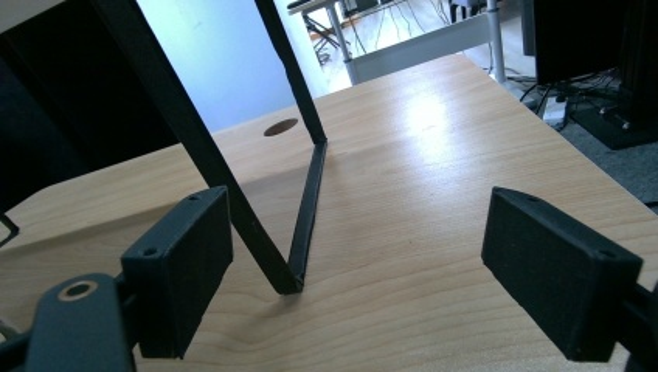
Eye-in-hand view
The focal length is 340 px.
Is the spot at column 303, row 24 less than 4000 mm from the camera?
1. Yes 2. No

1

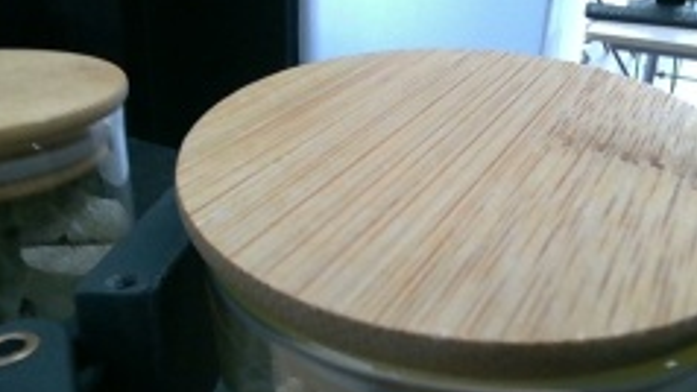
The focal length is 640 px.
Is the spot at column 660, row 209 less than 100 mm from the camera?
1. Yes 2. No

1

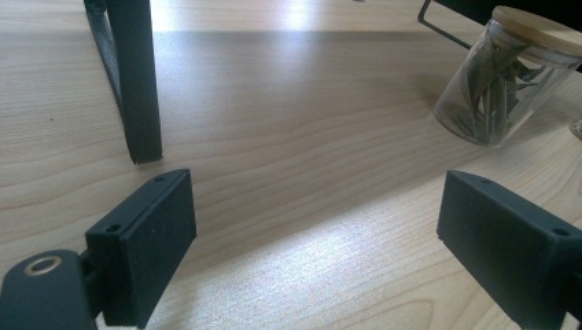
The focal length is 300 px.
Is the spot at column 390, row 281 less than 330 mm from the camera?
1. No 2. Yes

2

